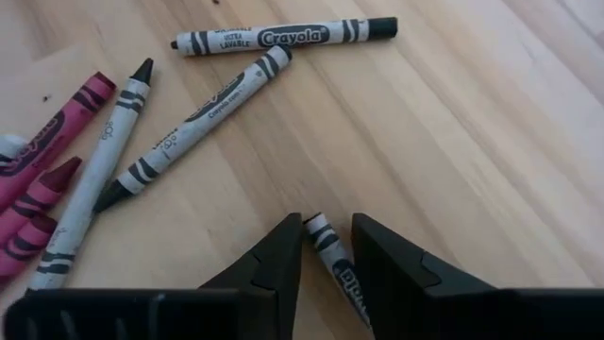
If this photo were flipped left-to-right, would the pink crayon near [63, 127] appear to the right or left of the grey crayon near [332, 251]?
Right

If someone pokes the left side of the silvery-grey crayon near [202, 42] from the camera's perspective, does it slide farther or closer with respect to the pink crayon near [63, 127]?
Farther

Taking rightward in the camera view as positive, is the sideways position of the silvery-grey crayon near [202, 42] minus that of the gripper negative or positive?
Negative

